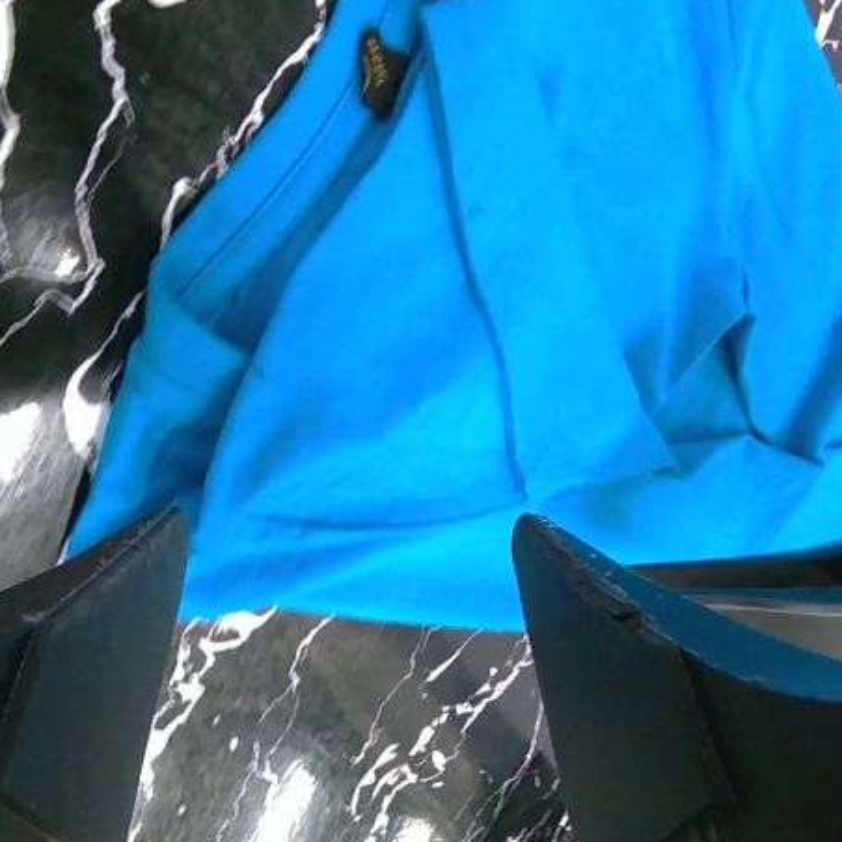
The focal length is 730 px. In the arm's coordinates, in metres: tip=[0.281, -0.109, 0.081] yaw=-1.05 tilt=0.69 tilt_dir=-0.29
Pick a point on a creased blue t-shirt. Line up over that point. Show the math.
Creased blue t-shirt: at (606, 291)
Spot straight below the gripper: (258, 444)
Gap right in the image ~ 0.142 m
Gap up in the image ~ 0.022 m
Image right, in the arm's axes = (cos(yaw), sin(yaw)) = (cos(-1.05), sin(-1.05)) = (0.498, -0.867)
Image up, in the arm's axes = (-sin(yaw), cos(yaw)) = (0.867, 0.498)
Move = gap right * image right + gap up * image up = 0.142 * (0.498, -0.867) + 0.022 * (0.867, 0.498) = (0.090, -0.112) m
Goal = tip + move = (0.281, -0.109) + (0.090, -0.112) = (0.371, -0.221) m
Length of the move = sqrt(0.090**2 + (-0.112)**2) = 0.144 m
Already lined up (within 0.02 m)? 0.144 >= 0.02, so no
